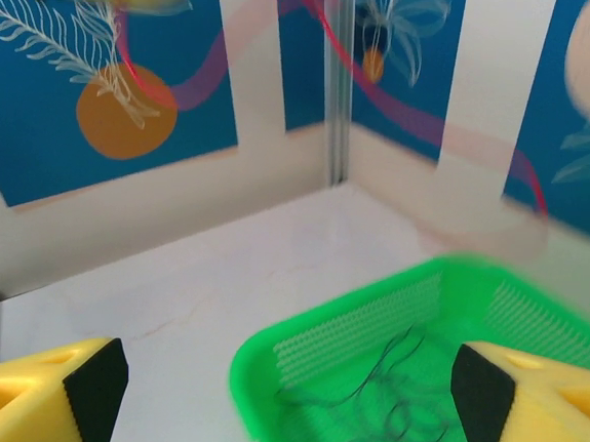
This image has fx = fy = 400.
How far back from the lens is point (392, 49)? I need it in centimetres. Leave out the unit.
69.9
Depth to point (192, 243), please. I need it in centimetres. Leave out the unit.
75.0
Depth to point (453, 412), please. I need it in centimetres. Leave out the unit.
45.5
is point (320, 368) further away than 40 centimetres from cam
yes
